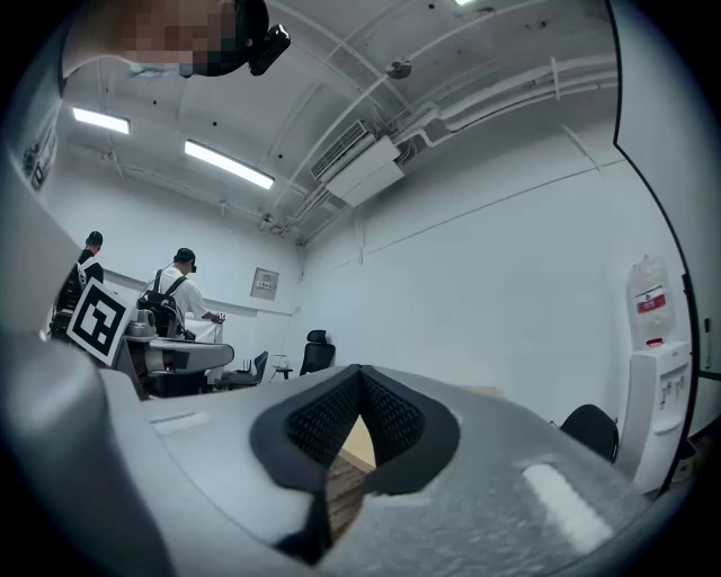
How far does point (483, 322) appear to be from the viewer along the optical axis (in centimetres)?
100.9

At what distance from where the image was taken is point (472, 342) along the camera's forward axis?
1030 millimetres

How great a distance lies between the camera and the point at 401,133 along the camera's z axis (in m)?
1.257

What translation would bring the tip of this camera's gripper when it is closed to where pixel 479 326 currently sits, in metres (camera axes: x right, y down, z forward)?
(0.818, 0.249, 0.917)

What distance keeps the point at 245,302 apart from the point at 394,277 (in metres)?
2.395

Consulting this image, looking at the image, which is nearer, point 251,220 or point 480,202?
point 480,202

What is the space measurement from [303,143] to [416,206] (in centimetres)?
158.1

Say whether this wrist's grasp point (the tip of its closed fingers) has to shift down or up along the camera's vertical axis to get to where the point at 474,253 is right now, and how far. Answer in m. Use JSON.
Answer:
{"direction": "up", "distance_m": 0.280}

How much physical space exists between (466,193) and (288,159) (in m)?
2.164

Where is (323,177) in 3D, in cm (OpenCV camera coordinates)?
(-44.0, -121.2, 175.8)

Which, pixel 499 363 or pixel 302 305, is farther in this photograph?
pixel 302 305

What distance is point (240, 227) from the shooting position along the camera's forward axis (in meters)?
2.543

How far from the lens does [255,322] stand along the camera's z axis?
2.528m

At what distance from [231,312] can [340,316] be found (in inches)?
72.12

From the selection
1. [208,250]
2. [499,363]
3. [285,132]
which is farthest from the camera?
[208,250]

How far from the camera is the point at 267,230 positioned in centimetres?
288.3

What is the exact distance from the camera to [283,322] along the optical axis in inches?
111.45

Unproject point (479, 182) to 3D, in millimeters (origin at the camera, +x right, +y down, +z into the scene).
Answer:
(1046, -898, 1212)

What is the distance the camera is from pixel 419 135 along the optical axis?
156.7cm

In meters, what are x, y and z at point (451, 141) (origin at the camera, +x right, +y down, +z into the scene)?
(1.021, -1.620, 1.486)

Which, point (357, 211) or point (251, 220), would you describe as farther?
point (251, 220)

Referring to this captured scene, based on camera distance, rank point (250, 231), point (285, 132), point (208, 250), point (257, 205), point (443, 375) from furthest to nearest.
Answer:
point (250, 231) → point (257, 205) → point (208, 250) → point (285, 132) → point (443, 375)

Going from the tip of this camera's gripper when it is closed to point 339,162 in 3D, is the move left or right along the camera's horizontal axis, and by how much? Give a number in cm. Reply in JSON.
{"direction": "left", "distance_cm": 23.1}

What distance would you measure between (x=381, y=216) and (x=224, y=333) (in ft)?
9.393

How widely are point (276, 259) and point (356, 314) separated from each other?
199.6 centimetres

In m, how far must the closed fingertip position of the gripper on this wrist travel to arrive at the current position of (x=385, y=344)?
1.531

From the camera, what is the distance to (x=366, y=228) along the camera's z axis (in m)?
2.170
